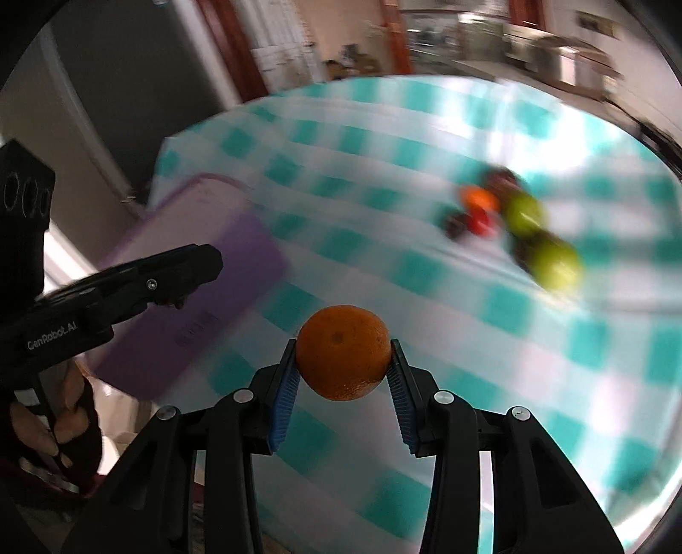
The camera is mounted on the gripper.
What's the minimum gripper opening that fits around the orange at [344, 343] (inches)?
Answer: around 1.6 inches
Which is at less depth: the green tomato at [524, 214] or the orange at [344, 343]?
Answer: the orange
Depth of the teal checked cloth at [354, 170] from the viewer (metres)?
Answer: around 0.447 metres
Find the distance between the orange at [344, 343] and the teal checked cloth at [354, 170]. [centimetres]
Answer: around 41.3 centimetres
